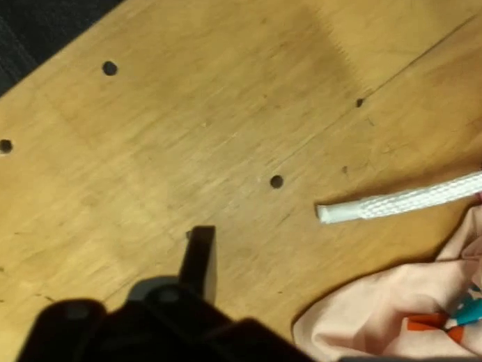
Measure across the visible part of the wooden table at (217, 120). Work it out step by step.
Actual size ≈ 24.5 cm
Endpoints: (125, 1), (342, 282)
Apparent size = sqrt((342 - 125)^2 + (282 - 1)^2) = 355 px
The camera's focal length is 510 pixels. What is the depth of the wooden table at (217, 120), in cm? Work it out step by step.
Depth = focal length * actual size / apparent size = 510 * 24.5 / 355 = 35.2 cm
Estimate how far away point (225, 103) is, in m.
0.334
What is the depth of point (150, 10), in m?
0.312
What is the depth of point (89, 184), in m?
0.331
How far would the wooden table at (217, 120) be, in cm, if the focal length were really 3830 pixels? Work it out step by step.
Depth = focal length * actual size / apparent size = 3830 * 24.5 / 355 = 264.3 cm
